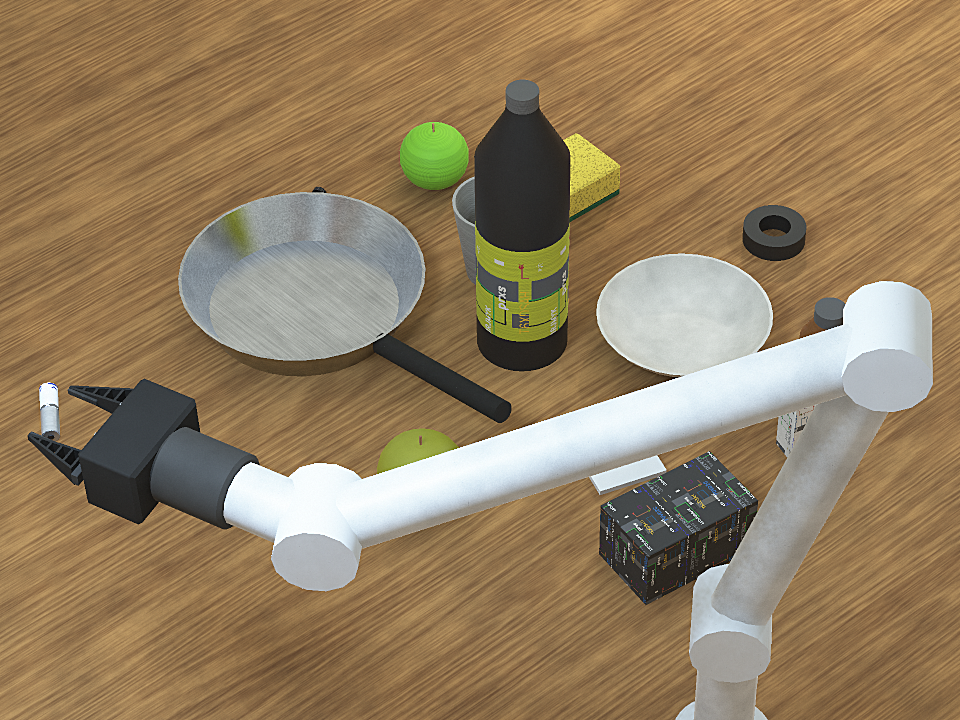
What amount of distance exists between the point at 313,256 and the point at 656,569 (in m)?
0.55

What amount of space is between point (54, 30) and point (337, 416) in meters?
0.68

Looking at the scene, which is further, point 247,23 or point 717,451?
point 247,23

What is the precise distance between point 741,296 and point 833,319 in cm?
18.8

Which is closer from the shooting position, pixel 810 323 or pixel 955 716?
pixel 955 716

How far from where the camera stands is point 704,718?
234.9cm

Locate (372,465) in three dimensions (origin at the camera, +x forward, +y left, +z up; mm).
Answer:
(2658, 100, -98)

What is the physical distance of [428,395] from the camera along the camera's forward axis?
107.17 inches

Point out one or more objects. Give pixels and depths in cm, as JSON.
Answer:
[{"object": "box", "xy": [675, 527], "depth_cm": 251.0}]

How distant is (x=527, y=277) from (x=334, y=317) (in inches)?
9.18

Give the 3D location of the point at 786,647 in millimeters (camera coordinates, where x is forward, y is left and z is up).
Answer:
(2498, -268, -251)

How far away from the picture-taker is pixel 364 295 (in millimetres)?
2815

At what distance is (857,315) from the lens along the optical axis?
2.05 m

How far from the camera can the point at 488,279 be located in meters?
2.68

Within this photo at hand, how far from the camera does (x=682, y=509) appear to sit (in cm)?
252.5

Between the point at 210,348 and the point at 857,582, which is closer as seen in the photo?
the point at 857,582

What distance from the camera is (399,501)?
2081mm

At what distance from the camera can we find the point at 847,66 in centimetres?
306.8
